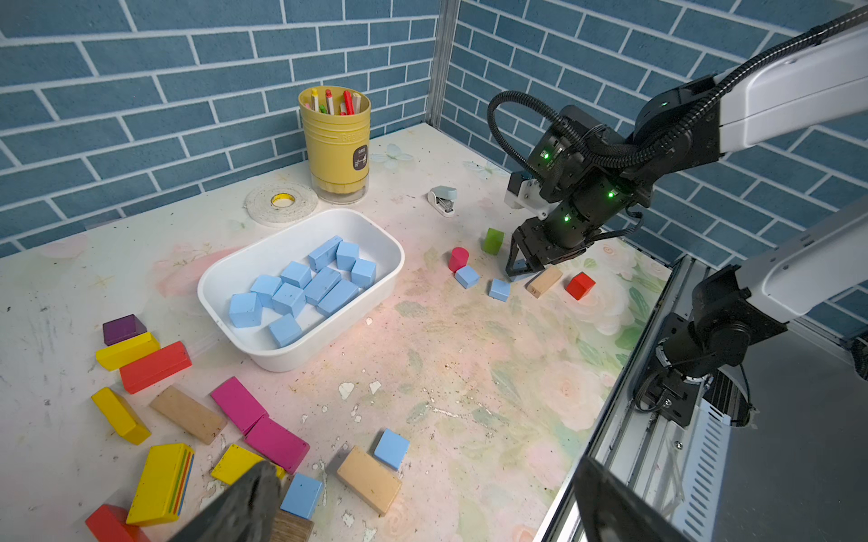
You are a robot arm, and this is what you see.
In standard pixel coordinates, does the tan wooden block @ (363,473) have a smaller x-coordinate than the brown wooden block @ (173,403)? no
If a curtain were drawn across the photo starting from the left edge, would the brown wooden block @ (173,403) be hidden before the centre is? yes
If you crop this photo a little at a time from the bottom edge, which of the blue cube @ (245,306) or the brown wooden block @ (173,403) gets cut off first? the brown wooden block
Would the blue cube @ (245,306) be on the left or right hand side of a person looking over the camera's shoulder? left
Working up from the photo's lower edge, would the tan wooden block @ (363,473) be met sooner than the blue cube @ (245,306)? yes
